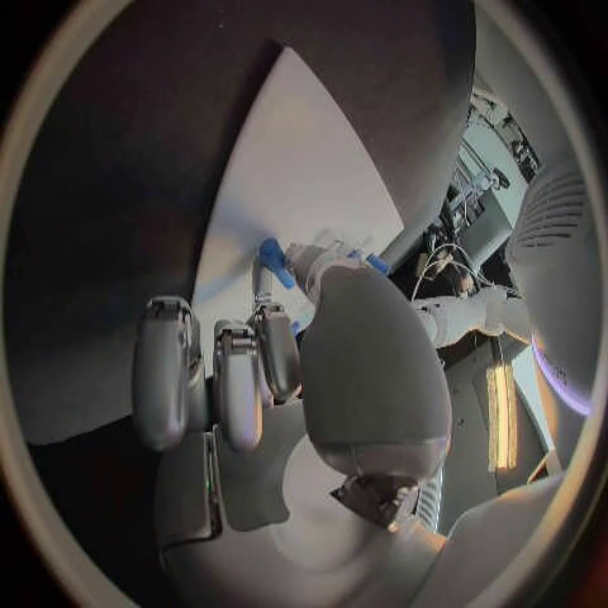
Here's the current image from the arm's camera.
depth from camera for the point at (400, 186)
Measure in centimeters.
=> Roughly 17.7cm.
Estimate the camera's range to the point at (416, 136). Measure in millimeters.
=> I'd estimate 112mm.
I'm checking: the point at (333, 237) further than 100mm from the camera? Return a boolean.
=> true
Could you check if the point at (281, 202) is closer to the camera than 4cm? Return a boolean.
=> false
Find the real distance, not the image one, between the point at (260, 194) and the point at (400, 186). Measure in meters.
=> I'd say 0.189m.
